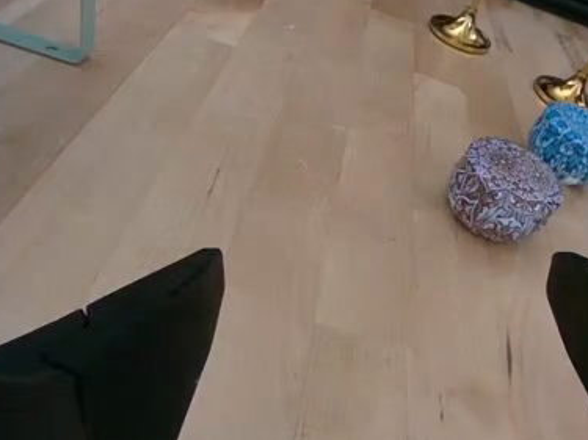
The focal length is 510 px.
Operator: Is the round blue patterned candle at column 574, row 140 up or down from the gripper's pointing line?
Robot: Shift down.
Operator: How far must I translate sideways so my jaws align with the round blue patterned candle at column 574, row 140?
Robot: Looks like 16.1 centimetres to the right.
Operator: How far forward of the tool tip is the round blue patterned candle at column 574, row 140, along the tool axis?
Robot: Close to 25.9 centimetres.
